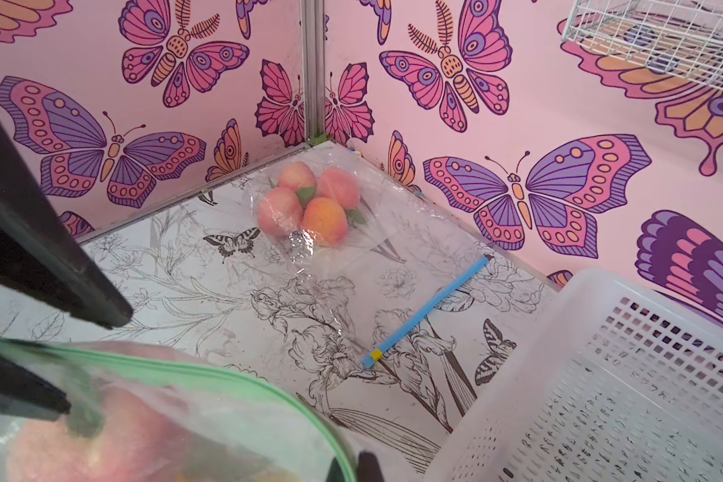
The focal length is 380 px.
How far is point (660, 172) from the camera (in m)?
0.439
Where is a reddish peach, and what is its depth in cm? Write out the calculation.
Location: (337, 184)
Opposite edges: (320, 178), (360, 197)
Size in pixels = sqrt((360 - 320)^2 + (197 - 178)^2) = 44 px
Real size ≈ 6.9 cm
Depth = focal length * real size / size in pixels = 380 * 6.9 / 44 = 59.6 cm
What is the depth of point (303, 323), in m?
0.501
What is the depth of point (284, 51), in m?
0.735
